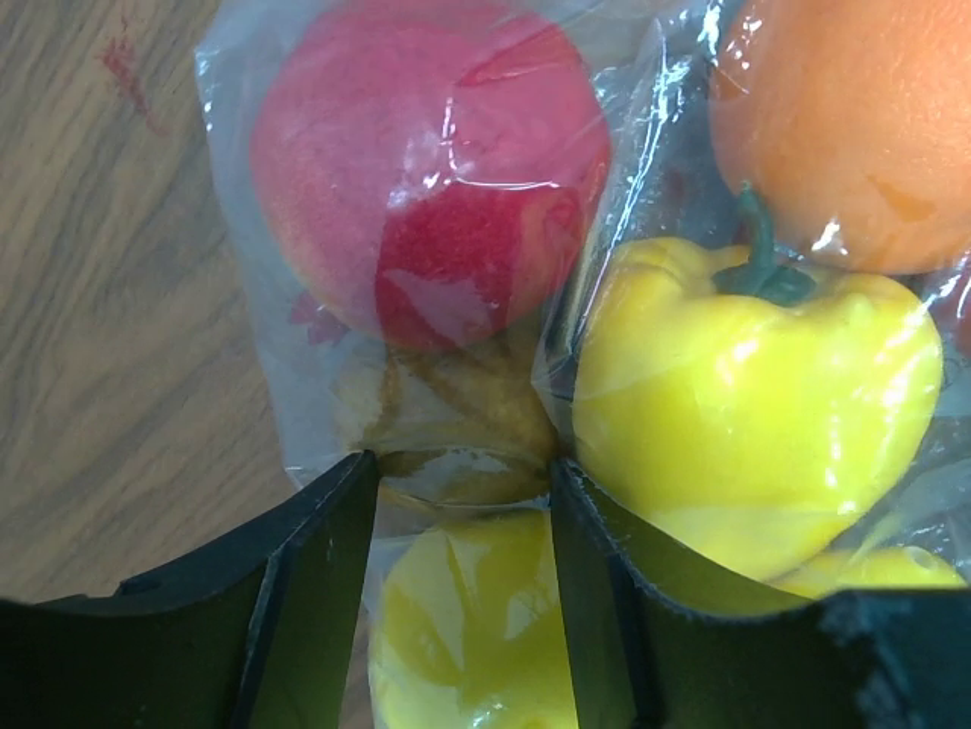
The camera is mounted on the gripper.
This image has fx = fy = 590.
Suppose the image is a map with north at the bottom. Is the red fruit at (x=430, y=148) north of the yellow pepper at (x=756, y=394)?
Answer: no
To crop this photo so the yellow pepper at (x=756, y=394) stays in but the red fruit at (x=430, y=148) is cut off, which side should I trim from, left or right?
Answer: left
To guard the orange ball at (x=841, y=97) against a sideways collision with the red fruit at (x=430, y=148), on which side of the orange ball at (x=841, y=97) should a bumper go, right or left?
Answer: left
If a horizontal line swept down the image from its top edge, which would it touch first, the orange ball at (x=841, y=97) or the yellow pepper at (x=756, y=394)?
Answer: the orange ball
